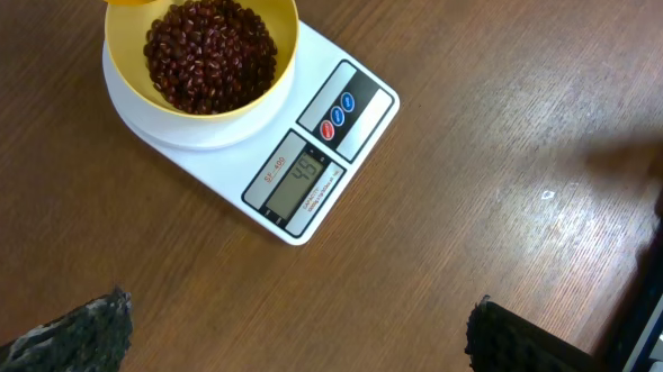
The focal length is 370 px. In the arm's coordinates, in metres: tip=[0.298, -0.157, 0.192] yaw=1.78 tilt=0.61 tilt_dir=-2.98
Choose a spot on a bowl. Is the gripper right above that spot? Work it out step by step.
Bowl: pixel (128, 30)
Where the gripper would land: (294, 268)
Error right in the image ~ -0.114 m
Error up in the image ~ 0.158 m
Image right, in the arm's axes = (cos(yaw), sin(yaw)) = (cos(1.78), sin(1.78)) = (-0.208, 0.978)
Image up, in the arm's axes = (-sin(yaw), cos(yaw)) = (-0.978, -0.208)
Move = error right * image right + error up * image up = -0.114 * (-0.208, 0.978) + 0.158 * (-0.978, -0.208) = (-0.131, -0.144) m
Goal = tip + move = (0.298, -0.157) + (-0.131, -0.144) = (0.167, -0.301) m
Distance to move = sqrt((-0.131)**2 + (-0.144)**2) = 0.195 m
Lined up (within 0.02 m)? 0.195 >= 0.02, so no
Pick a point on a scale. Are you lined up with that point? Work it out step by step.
Scale: pixel (278, 159)
Where the gripper would land: (294, 268)
Error right in the image ~ -0.014 m
Error up in the image ~ 0.084 m
Image right, in the arm's axes = (cos(yaw), sin(yaw)) = (cos(1.78), sin(1.78)) = (-0.208, 0.978)
Image up, in the arm's axes = (-sin(yaw), cos(yaw)) = (-0.978, -0.208)
Move = error right * image right + error up * image up = -0.014 * (-0.208, 0.978) + 0.084 * (-0.978, -0.208) = (-0.079, -0.031) m
Goal = tip + move = (0.298, -0.157) + (-0.079, -0.031) = (0.219, -0.188) m
Distance to move = sqrt((-0.079)**2 + (-0.031)**2) = 0.085 m
Lined up (within 0.02 m)? 0.085 >= 0.02, so no
